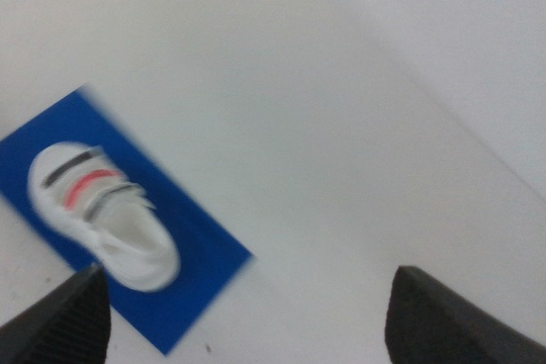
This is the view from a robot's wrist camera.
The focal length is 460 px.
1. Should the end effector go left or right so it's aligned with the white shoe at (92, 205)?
Left.
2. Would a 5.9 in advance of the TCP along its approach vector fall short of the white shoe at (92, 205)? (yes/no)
Yes.
